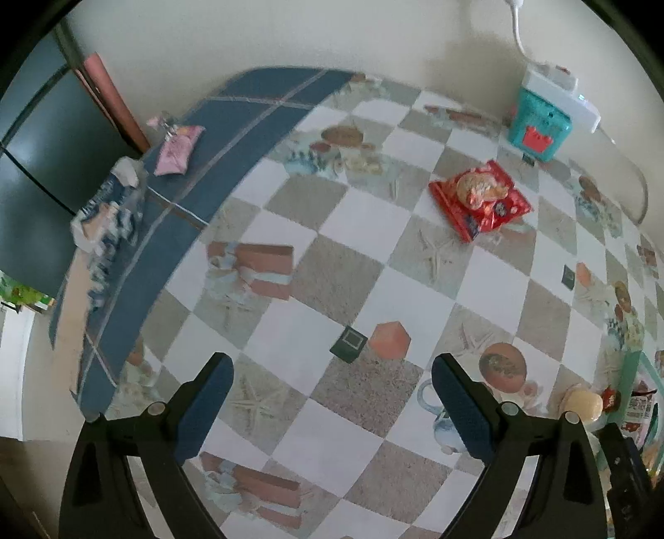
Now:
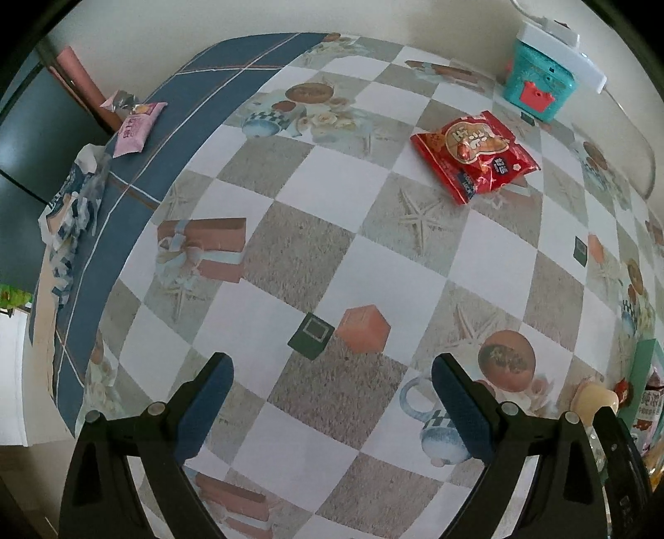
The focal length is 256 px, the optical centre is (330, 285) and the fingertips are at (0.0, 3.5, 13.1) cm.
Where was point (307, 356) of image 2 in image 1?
[345, 361]
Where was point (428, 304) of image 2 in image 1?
[439, 321]
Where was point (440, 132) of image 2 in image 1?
[453, 181]
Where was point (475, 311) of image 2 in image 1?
[476, 327]
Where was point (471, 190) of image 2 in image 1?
[476, 231]
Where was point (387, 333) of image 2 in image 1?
[408, 343]
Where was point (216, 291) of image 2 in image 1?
[267, 306]
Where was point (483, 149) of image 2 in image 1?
[486, 196]
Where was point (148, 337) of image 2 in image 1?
[197, 343]
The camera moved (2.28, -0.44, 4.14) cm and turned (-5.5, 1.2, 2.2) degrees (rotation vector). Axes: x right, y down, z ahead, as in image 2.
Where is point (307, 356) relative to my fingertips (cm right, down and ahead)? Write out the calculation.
Same point in image 1: (345, 361)
Lens distortion: small
Corrected for the turn = (345, 361) rotated by (5.5, -1.2, -2.2) degrees = (342, 334)
Disparity in x = 342 − 307 = 35 px
Pixels from centre = 342 − 330 = 12 px
Depth = (focal length × move right − pixels from centre × move ahead) ÷ disparity = (256 × 2.28 − 12 × 4.14) ÷ 35 = (583.68 − 49.68) ÷ 35 = 534 ÷ 35 = 15.3 cm
Right of the camera ≈ -1.4 cm
Down from the camera ≈ 4.4 cm
Offset = (right, down, depth) − fingertips = (-1.4, 4.4, 15.3) − (0.0, 3.5, 13.1) = (-1.4, 0.9, 2.2) cm
Is that point where the fingertips would close? no
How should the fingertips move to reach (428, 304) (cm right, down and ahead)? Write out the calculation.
Same point in image 1: (439, 321)
Lens distortion: too large to triangulate
Depth by eye ≈ 15.0 cm
Right of the camera ≈ 6.0 cm
Down from the camera ≈ 1.2 cm
Offset = (right, down, depth) − fingertips = (6.0, 1.2, 15.0) − (0.0, 3.5, 13.1) = (6.0, -2.3, 1.9) cm
Is that point where the fingertips would close? no
